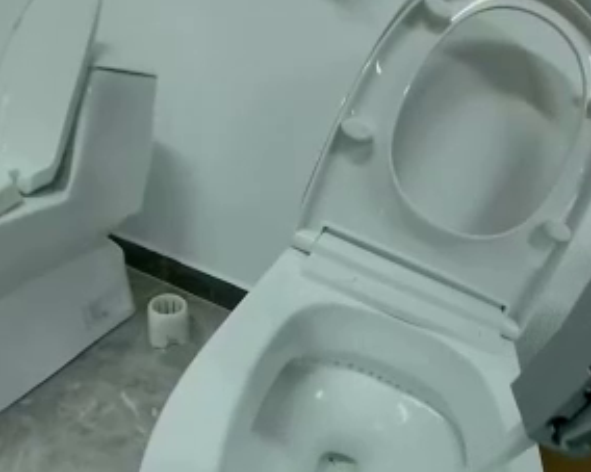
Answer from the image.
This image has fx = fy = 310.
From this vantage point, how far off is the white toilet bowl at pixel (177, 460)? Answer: 17.1 cm
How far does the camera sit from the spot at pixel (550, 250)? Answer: 35.9 cm
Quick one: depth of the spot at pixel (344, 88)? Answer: 70.7 cm
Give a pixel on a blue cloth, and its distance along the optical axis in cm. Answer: blue cloth not found
